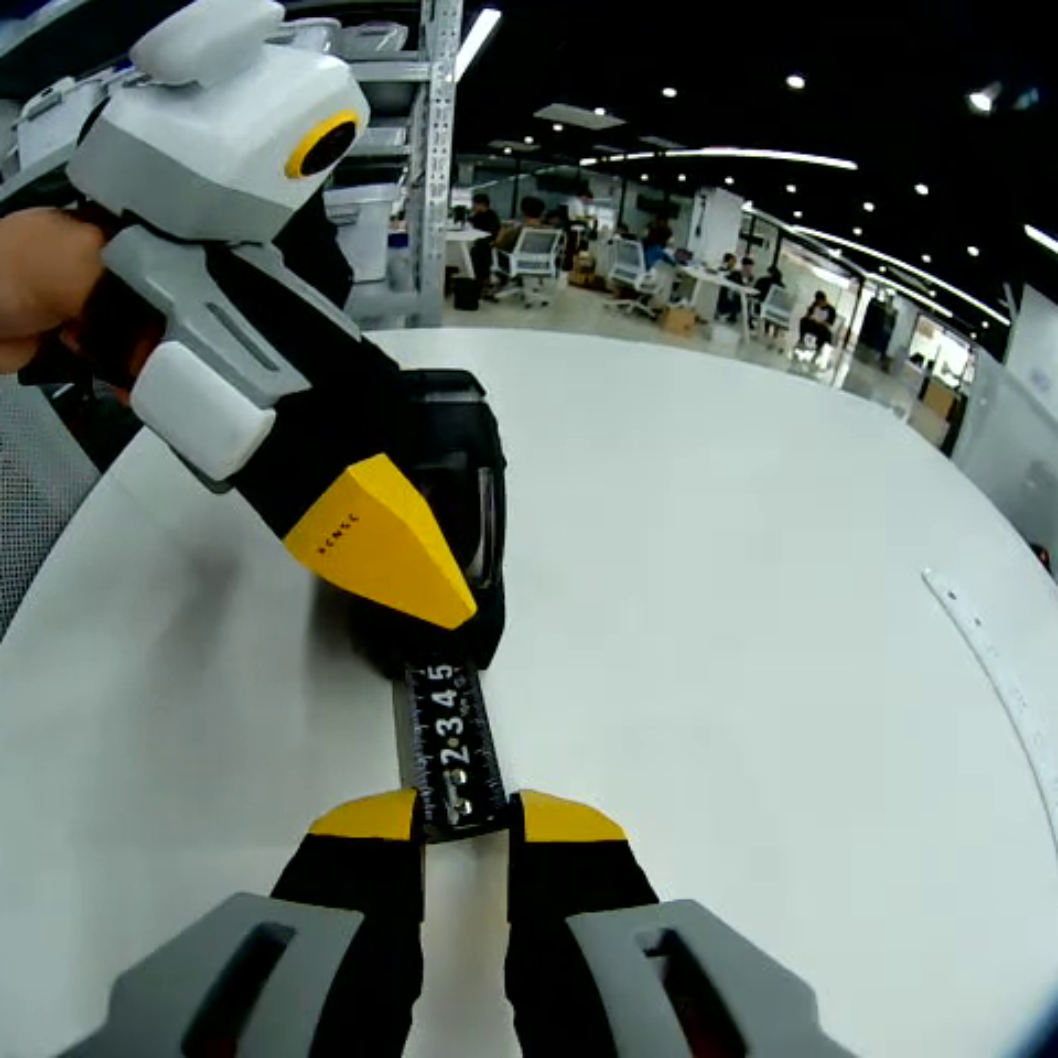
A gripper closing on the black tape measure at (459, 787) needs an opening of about 2.1 centimeters.
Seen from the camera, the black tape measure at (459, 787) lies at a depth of 10.9 centimeters.
